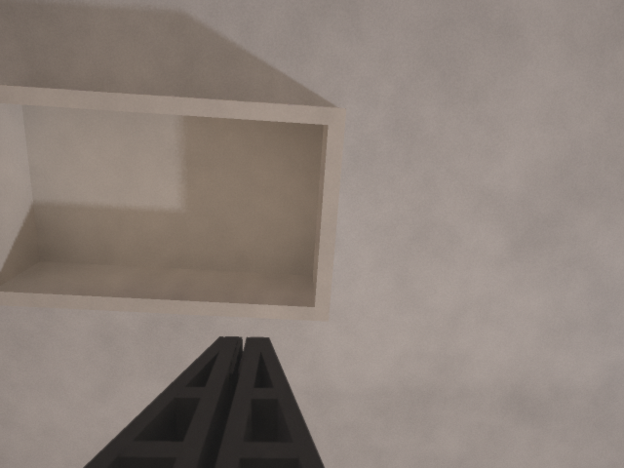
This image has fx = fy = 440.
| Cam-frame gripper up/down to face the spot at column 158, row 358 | down |
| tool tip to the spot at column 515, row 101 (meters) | 0.162 |
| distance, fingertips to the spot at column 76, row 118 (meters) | 0.141 |
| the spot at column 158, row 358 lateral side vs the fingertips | left |
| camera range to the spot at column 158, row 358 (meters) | 0.227 |
